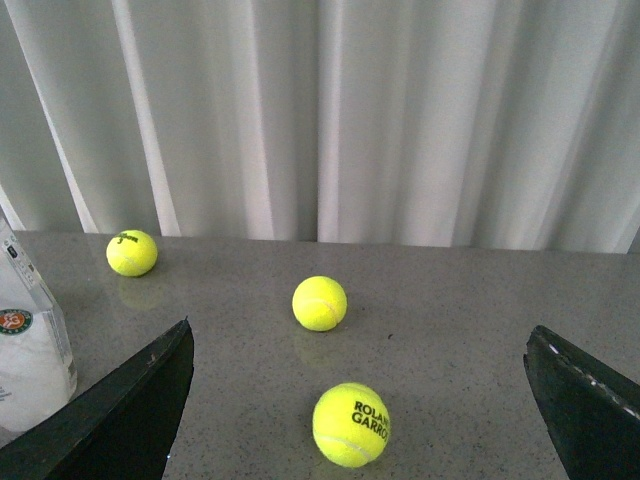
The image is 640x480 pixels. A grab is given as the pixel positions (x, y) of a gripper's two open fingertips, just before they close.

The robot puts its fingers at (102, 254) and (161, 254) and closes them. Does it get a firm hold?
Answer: Yes

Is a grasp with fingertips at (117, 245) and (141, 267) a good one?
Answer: Yes

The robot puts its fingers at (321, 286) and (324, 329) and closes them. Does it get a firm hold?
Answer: Yes

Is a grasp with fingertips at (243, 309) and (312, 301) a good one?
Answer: No

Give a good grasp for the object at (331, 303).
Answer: [[284, 305], [354, 305]]

